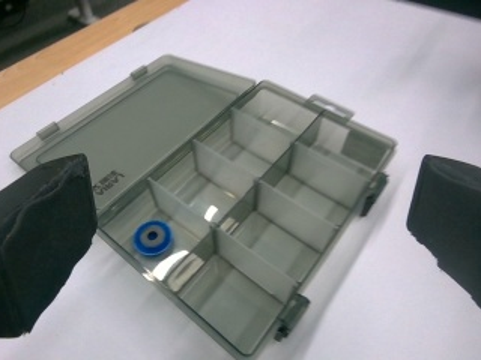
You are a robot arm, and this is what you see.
- the blue disc physical width: 29 millimeters
- the blue disc z distance from camera: 250 millimeters
